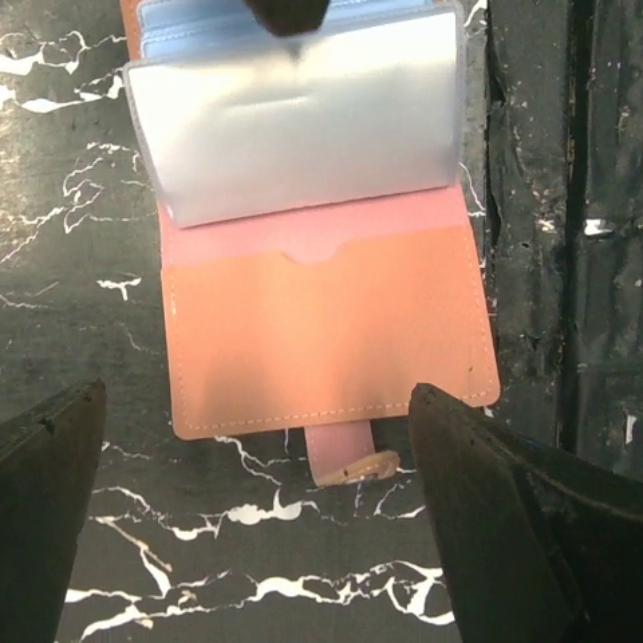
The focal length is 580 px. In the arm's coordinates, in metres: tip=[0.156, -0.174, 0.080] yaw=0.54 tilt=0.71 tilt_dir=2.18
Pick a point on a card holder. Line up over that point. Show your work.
Card holder: pixel (303, 121)
Where the gripper would land: (262, 359)
Offset right in the image ≈ 0.012 m
Offset up in the image ≈ 0.073 m
Image right, in the arm's axes = (cos(yaw), sin(yaw)) = (cos(0.54), sin(0.54)) = (0.858, 0.514)
Image up, in the arm's axes = (-sin(yaw), cos(yaw)) = (-0.514, 0.858)
Move = offset right · image right + offset up · image up = 0.012 · (0.858, 0.514) + 0.073 · (-0.514, 0.858) = (-0.027, 0.069) m
Goal = tip + move = (0.156, -0.174) + (-0.027, 0.069) = (0.129, -0.105) m
Distance to move = √((-0.027)² + 0.069²) = 0.074 m
Already lined up (within 0.02 m)? 0.074 ≥ 0.02, so no
